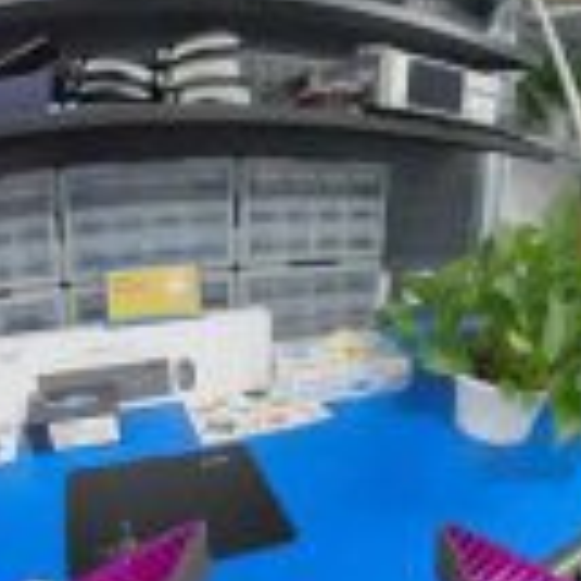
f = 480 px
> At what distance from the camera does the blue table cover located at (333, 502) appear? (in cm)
Maybe 53.5 centimeters.
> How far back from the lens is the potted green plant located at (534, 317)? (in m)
Close to 0.569 meters.
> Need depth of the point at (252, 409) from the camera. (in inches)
29.6 inches.
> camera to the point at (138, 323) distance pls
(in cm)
I'd say 71.7 centimeters.
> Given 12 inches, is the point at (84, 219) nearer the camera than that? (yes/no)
no
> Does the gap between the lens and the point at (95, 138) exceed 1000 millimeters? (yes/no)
no
